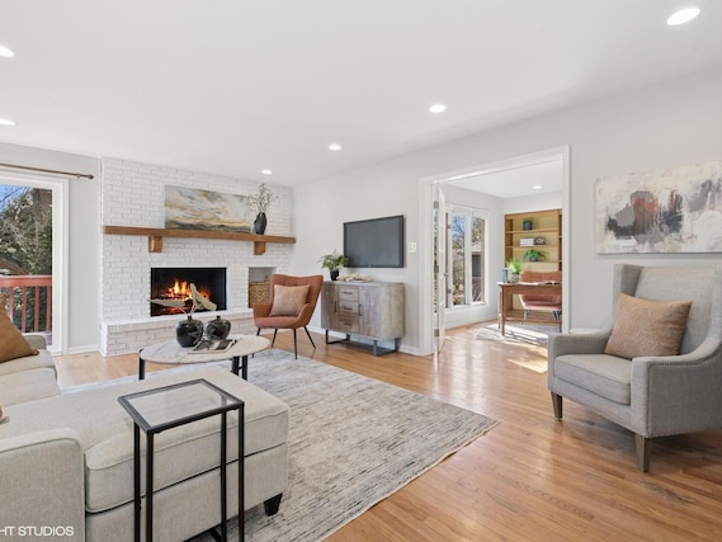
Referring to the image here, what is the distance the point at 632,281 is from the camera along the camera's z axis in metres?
2.52

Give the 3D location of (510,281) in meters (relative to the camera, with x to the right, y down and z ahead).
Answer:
(2.63, 0.18, 6.35)

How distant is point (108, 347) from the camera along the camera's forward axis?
4.34 metres

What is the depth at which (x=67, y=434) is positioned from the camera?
1.11 metres

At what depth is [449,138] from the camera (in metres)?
3.82

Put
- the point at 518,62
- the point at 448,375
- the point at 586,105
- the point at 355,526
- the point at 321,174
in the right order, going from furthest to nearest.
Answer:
the point at 321,174 → the point at 448,375 → the point at 586,105 → the point at 518,62 → the point at 355,526

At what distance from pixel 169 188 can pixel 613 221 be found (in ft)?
16.8

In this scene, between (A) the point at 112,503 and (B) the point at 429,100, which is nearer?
(A) the point at 112,503

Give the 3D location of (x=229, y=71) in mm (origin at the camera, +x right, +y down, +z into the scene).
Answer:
(-887, -1348, 2529)

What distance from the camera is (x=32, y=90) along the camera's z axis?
283 centimetres

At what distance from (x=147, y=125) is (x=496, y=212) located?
5933mm

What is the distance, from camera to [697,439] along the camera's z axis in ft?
7.09

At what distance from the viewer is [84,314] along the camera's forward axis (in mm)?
4539

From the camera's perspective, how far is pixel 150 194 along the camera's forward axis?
16.1 ft

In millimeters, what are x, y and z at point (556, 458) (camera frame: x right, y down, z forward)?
(1075, 1030, 1979)

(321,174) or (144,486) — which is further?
(321,174)

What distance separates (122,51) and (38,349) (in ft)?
6.76

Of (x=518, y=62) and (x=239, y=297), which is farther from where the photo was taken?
(x=239, y=297)

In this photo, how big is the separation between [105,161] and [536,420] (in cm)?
532

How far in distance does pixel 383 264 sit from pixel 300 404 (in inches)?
89.8

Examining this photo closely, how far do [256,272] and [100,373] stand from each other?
2.78 m

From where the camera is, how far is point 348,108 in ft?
10.2

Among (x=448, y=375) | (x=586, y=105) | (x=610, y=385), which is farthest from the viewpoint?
(x=448, y=375)
